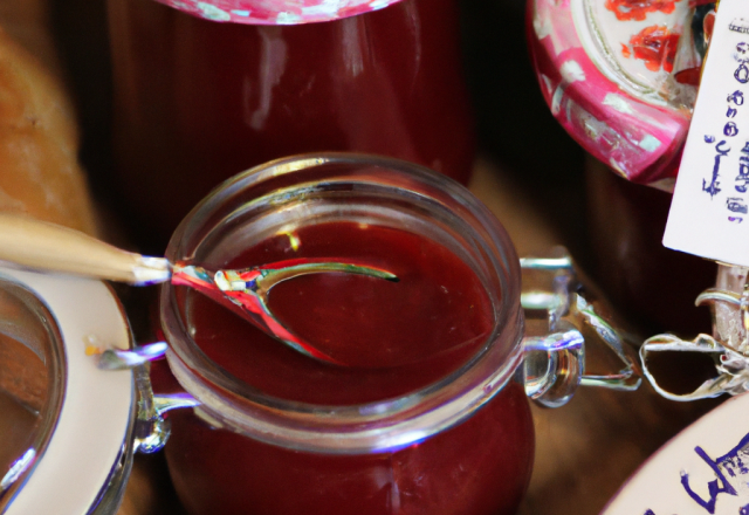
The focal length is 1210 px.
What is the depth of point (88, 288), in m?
0.26
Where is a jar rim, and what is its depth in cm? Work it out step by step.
Location: (368, 416)
Edge pixels: (171, 359), (519, 307)
Size in pixels = √((519 − 171)² + (359 − 307)²) = 352 px
Actual size ≈ 7.1 cm
Distance = focal length × actual size ÷ size in pixels = 1210 × 7.1 ÷ 352 = 24.4 cm
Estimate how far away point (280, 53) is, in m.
0.28
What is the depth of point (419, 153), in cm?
31.9
